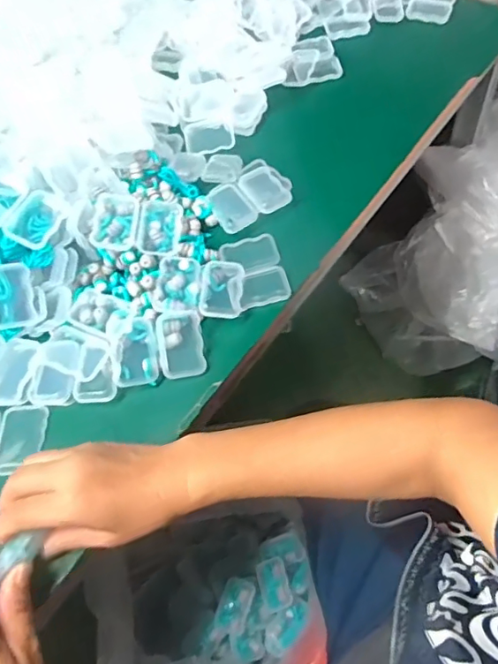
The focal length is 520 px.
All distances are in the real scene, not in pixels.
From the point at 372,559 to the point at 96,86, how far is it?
57.9cm

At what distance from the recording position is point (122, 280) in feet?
1.640

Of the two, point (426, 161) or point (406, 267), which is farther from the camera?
point (406, 267)

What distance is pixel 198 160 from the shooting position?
56.6 centimetres

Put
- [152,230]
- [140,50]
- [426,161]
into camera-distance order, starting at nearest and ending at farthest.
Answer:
[152,230], [140,50], [426,161]

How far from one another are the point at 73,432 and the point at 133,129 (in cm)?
30.6

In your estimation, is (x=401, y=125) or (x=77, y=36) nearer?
(x=77, y=36)

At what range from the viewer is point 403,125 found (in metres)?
0.728

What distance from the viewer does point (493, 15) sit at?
0.641 metres

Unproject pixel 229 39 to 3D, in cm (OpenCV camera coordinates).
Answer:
(-2.2, -34.9, 60.9)

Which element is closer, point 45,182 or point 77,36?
point 45,182

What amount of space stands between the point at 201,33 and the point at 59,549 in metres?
0.554

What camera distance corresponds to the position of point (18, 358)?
47.5cm

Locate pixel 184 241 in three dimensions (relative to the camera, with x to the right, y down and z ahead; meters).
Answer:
(-0.059, -0.087, 0.496)

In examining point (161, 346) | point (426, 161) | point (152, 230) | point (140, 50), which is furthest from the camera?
point (426, 161)

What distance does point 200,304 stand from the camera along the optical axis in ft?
1.517

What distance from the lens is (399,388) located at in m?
1.249

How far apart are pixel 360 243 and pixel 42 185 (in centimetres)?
82.4

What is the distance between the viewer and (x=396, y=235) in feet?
3.726

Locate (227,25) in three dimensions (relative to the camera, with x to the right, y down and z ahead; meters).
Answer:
(-0.024, -0.366, 0.608)

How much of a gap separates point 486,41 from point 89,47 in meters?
0.511

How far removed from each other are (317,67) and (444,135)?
0.317 m

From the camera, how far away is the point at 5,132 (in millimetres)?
548
